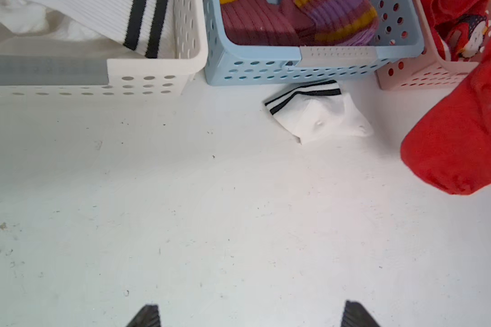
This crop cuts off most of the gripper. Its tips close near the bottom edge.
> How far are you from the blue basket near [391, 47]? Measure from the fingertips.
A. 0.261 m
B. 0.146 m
A.
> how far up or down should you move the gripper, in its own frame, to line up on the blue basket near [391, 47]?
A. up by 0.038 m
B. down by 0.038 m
A.
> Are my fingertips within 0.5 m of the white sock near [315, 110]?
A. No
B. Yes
B.
